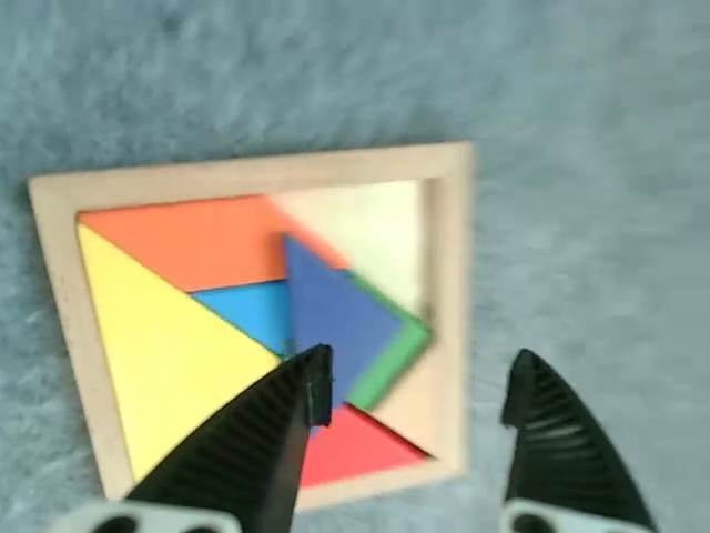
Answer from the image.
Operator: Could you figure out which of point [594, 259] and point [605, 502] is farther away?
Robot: It would be point [594, 259].
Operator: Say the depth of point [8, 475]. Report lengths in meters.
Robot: That's 0.158 m.
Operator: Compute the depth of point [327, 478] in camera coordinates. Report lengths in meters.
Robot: About 0.180 m.
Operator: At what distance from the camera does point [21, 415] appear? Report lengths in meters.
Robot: It's 0.154 m away.
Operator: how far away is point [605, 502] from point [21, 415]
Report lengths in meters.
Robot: Approximately 0.163 m.
